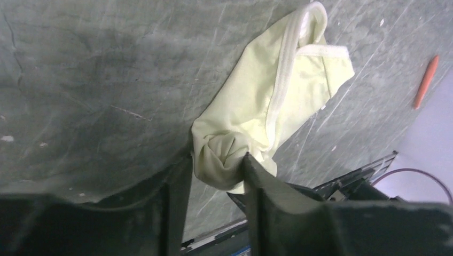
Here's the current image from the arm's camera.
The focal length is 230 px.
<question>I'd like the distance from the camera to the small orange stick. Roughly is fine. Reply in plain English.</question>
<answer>389 mm, roughly.</answer>
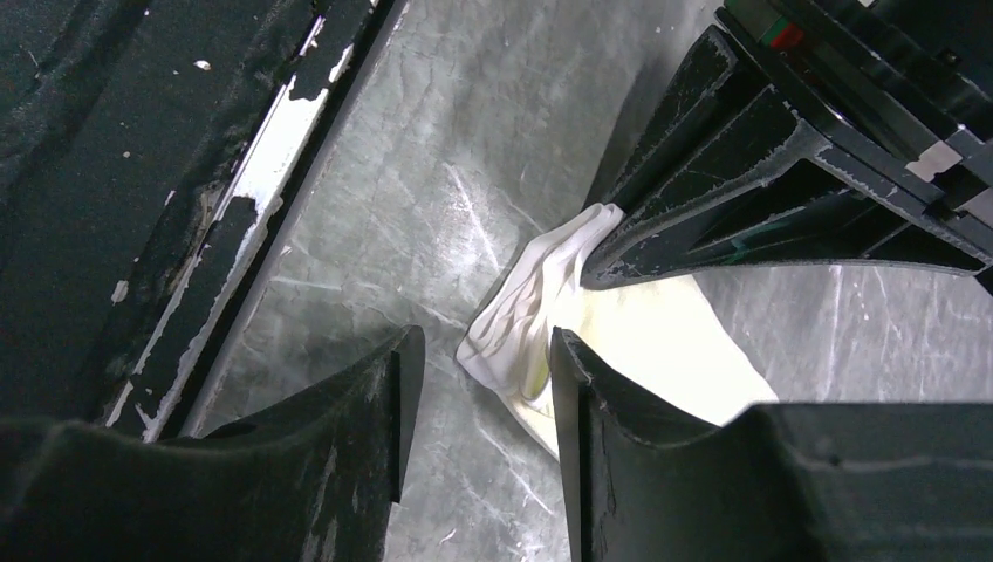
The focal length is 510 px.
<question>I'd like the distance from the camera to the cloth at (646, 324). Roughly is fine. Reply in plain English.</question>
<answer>190 mm, roughly.</answer>
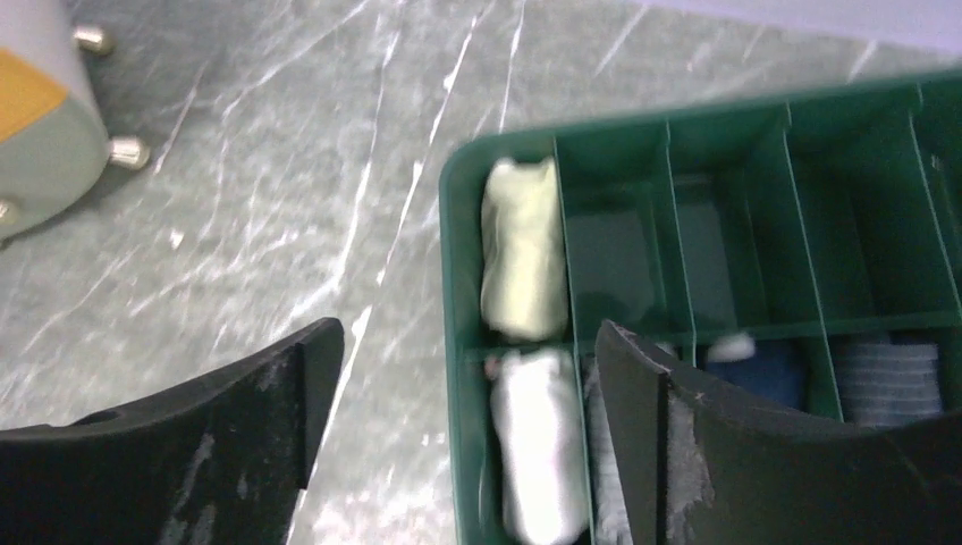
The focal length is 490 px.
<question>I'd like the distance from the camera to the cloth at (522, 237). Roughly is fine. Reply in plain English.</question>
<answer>290 mm, roughly.</answer>
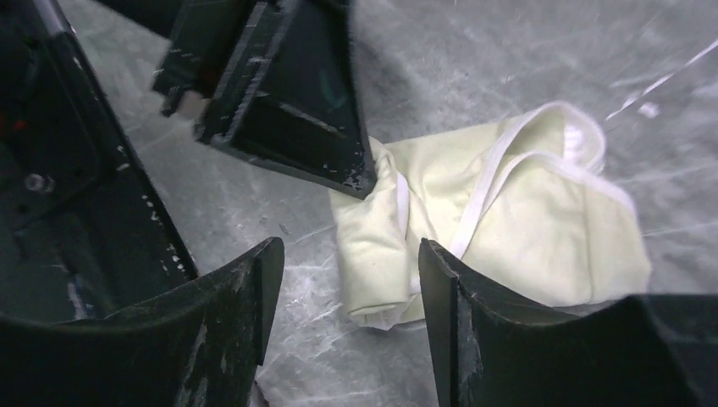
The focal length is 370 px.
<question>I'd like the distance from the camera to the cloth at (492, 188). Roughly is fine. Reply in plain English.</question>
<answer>184 mm, roughly.</answer>
